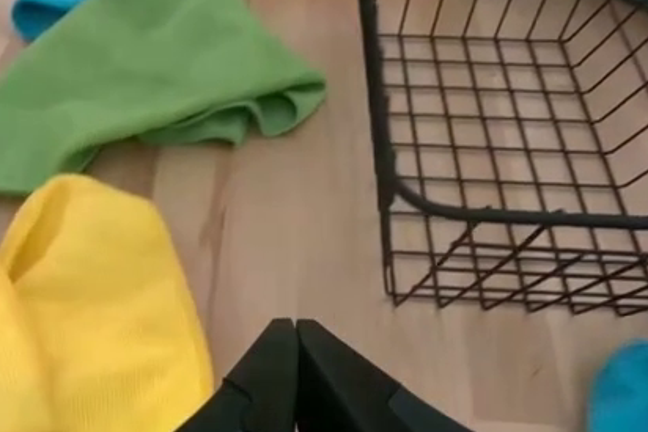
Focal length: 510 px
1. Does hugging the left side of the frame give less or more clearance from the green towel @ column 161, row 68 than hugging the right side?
less
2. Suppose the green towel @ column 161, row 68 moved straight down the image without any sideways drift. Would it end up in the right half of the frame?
no
